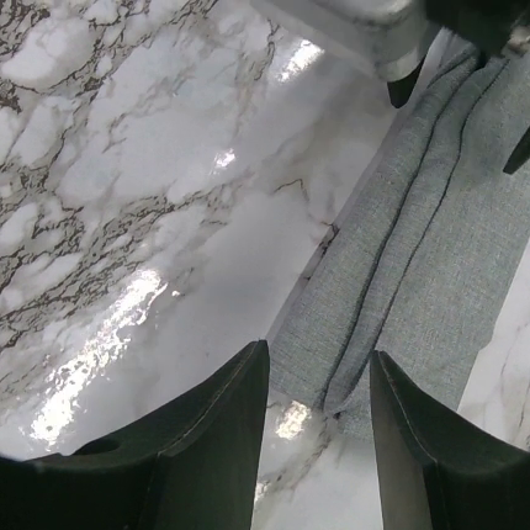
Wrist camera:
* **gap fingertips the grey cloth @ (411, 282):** 93 mm.
